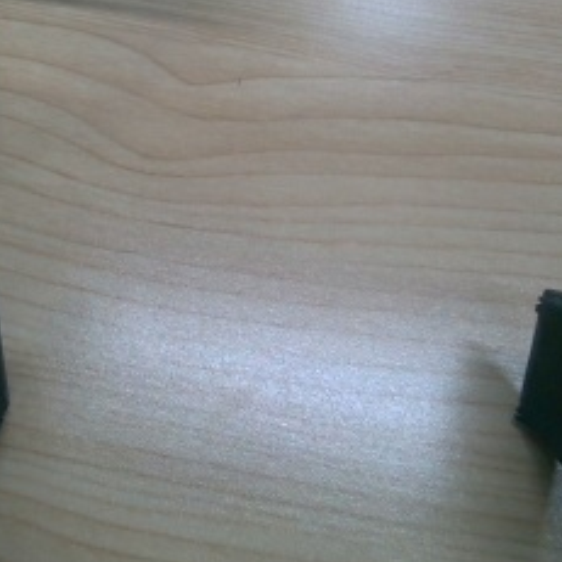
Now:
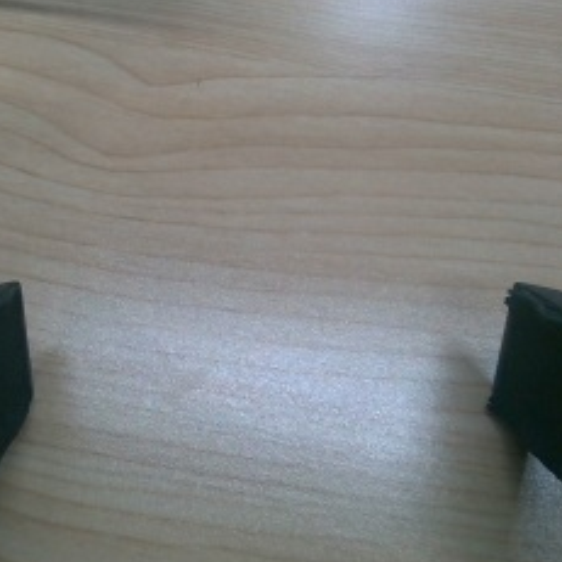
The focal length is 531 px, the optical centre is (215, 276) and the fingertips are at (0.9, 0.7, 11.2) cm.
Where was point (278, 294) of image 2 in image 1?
[329, 308]
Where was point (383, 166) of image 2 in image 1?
[434, 174]
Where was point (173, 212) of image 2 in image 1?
[217, 220]
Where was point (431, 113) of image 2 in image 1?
[483, 118]
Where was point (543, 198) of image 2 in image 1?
out of view
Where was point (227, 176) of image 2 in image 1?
[272, 182]
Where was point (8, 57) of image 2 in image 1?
[41, 52]
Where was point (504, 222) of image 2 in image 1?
out of view
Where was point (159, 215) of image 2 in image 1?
[201, 222]
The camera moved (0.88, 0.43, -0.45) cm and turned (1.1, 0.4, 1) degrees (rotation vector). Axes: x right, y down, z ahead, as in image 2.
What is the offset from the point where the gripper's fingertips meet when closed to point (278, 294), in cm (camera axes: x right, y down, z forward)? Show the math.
In image 1: (329, 308)
Lens distortion: small
Corrected for the turn = (329, 308) rotated by (-1.1, -0.4, -1) degrees = (326, 316)
Disparity in x = 326 - 278 = 48 px
Pixels from centre = 326 - 215 = 111 px
Depth = (focal length · move right - pixels from centre · move ahead) / disparity = (531 · 0.88 - 111 · (-0.45)) / 48 = (467.28 - (-49.95)) / 48 = 517.23 / 48 = 10.8 cm
Right of the camera = (x - centre x) · depth / focal length = (278 - 215) · 10.8 / 531 = 1.3 cm
Down from the camera = (y - centre y) · depth / focal length = (294 - 276) · 10.8 / 531 = 0.4 cm
Offset = (right, down, depth) - fingertips = (1.3, 0.4, 10.8) - (0.9, 0.7, 11.2) = (0.4, -0.3, -0.4) cm
Between the fingers? yes
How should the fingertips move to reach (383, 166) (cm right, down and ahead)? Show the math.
In image 1: (434, 174)
Lens distortion: small
Corrected for the turn = (434, 174) rotated by (-1.1, -0.4, -1) degrees = (427, 181)
Disparity in x = 427 - 383 = 44 px
Pixels from centre = 427 - 215 = 212 px
Depth = (focal length · move right - pixels from centre · move ahead) / disparity = (531 · 0.88 - 212 · (-0.45)) / 44 = (467.28 - (-95.4)) / 44 = 562.68 / 44 = 12.8 cm
Right of the camera = (x - centre x) · depth / focal length = (383 - 215) · 12.8 / 531 = 4.0 cm
Down from the camera = (y - centre y) · depth / focal length = (166 - 276) · 12.8 / 531 = -2.7 cm
Offset = (right, down, depth) - fingertips = (4.0, -2.7, 12.8) - (0.9, 0.7, 11.2) = (3.1, -3.4, 1.6) cm
Between the fingers? no
